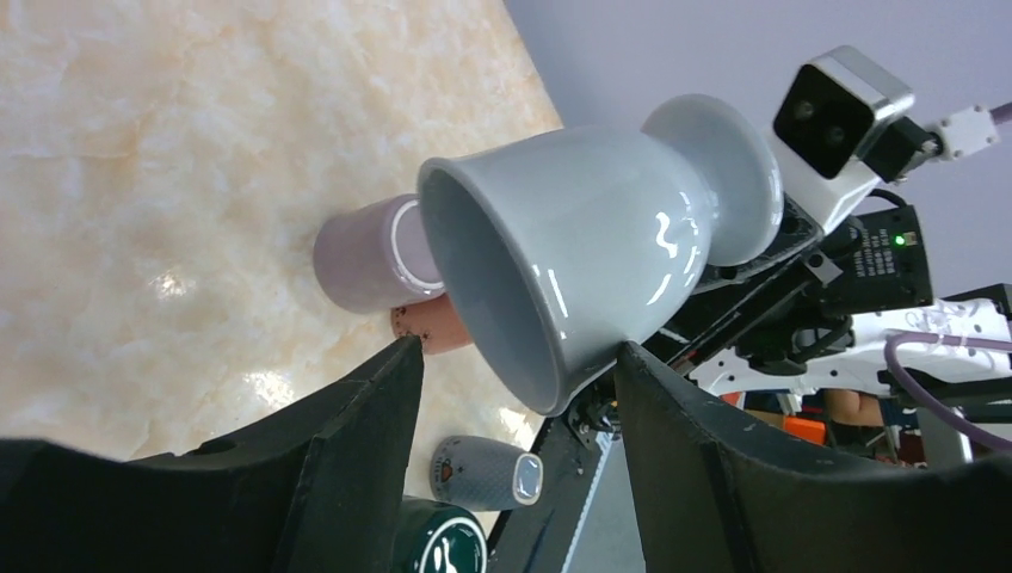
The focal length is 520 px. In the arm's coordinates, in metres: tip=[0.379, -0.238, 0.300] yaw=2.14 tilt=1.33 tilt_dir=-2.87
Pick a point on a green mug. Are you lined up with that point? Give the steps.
Green mug: pixel (440, 546)
Spot straight below the gripper: (177, 407)
Error right in the image ≈ 0.160 m
Error up in the image ≈ -0.089 m
Image right, in the arm's axes = (cos(yaw), sin(yaw)) = (cos(2.14), sin(2.14)) = (-0.539, 0.842)
Image up, in the arm's axes = (-sin(yaw), cos(yaw)) = (-0.842, -0.539)
Move = error right × image right + error up × image up = 0.160 × (-0.539, 0.842) + (-0.089) × (-0.842, -0.539) = (-0.011, 0.183) m
New position = tip + move = (0.379, -0.238) + (-0.011, 0.183) = (0.368, -0.055) m
Distance to move = √((-0.011)² + 0.183²) = 0.183 m
Lined up (within 0.02 m)? 0.183 ≥ 0.02, so no
